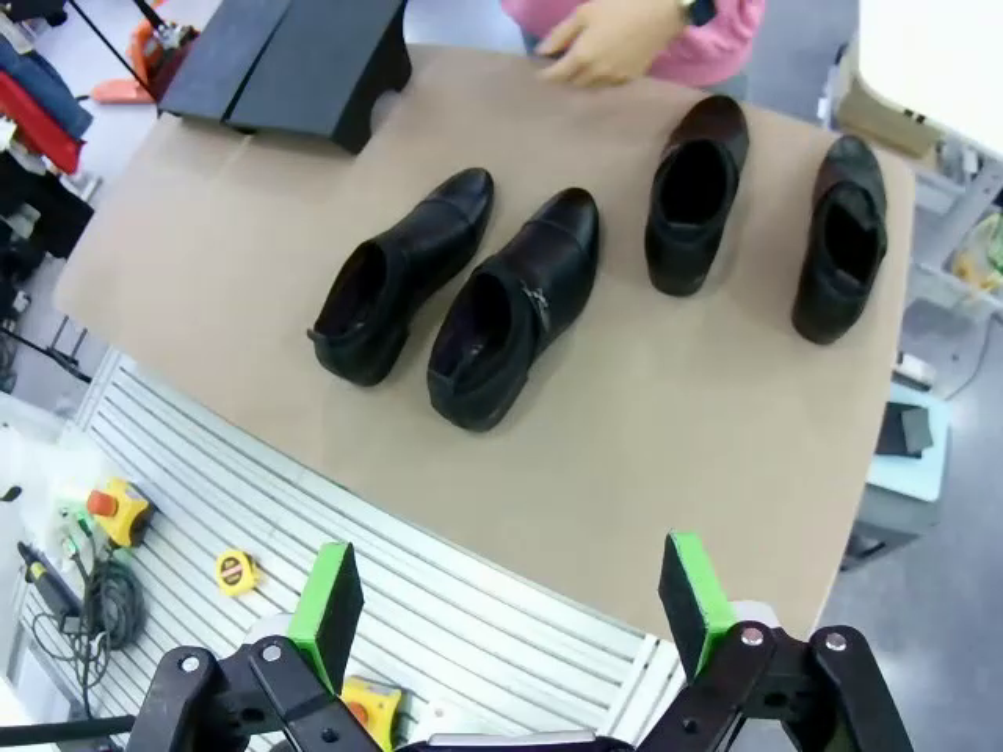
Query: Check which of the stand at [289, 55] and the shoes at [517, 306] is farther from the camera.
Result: The stand.
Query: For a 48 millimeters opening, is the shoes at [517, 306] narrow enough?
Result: No.
